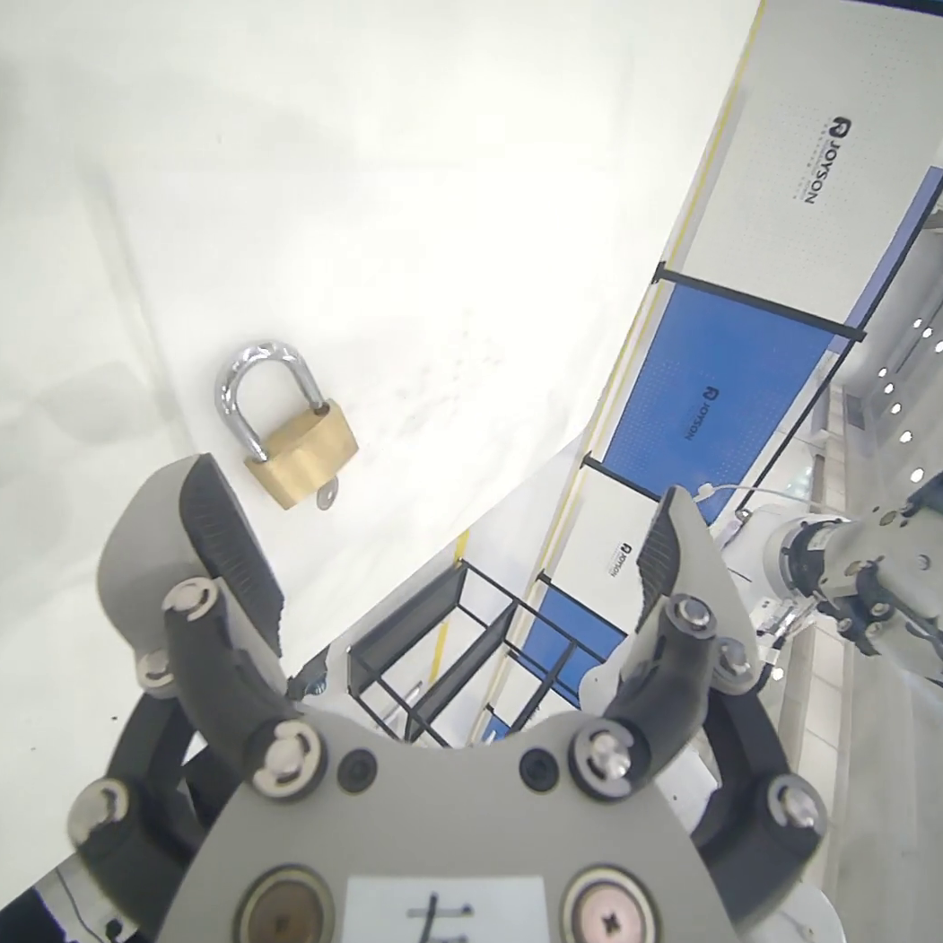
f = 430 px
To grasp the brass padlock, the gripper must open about 4 centimetres.
